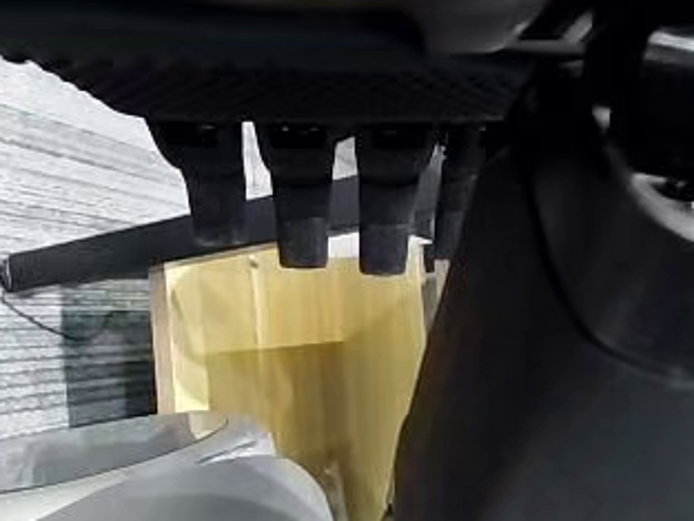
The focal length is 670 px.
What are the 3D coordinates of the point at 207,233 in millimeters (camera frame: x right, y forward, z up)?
(-40, 192, 8)

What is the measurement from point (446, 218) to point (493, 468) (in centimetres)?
12.2

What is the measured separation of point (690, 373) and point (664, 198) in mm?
13

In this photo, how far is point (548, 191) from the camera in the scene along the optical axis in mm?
51

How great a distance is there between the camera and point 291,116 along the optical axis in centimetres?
8.6

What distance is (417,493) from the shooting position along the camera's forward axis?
7.2 cm

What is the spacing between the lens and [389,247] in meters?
0.18

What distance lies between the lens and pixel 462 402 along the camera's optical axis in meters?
0.06

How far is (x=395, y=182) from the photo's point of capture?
15.8cm

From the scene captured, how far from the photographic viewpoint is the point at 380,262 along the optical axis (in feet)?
0.60

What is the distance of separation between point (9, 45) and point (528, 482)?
0.204 ft

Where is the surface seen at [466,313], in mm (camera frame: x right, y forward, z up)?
(11, 61, -5)

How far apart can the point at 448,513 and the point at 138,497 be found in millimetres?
65

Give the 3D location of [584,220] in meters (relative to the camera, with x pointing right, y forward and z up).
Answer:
(0.017, 0.048, 0.003)

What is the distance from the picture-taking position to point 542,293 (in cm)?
5.2

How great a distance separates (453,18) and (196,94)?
0.118 feet

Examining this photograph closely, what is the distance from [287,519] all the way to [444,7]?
0.09 meters

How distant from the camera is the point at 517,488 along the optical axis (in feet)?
0.20
